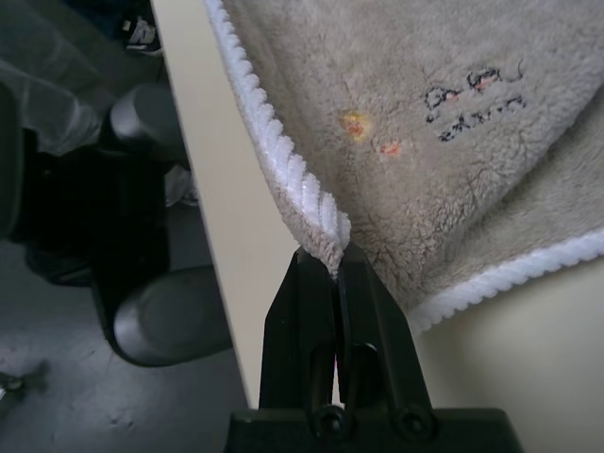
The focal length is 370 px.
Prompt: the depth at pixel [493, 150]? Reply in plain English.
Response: Around 152 millimeters.

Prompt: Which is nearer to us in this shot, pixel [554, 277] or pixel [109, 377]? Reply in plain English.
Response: Pixel [554, 277], I think.

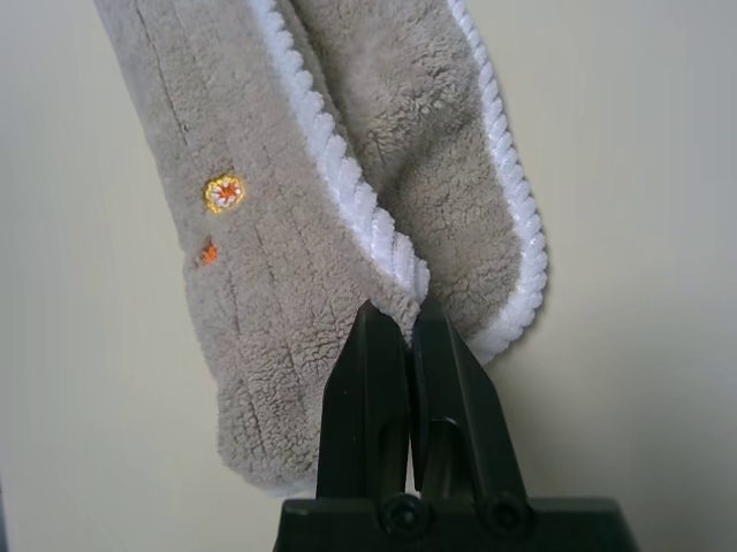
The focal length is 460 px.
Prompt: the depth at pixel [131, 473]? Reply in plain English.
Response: Around 211 millimeters.

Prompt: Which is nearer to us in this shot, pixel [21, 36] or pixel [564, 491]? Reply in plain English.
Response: Pixel [564, 491], I think.

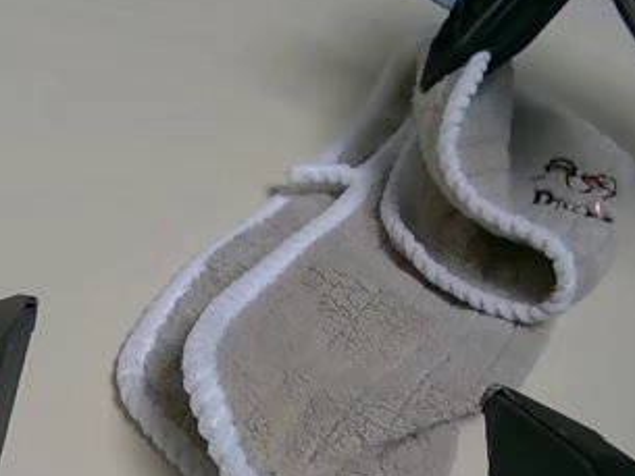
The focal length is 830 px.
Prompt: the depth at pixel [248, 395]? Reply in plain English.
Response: Around 267 millimeters.

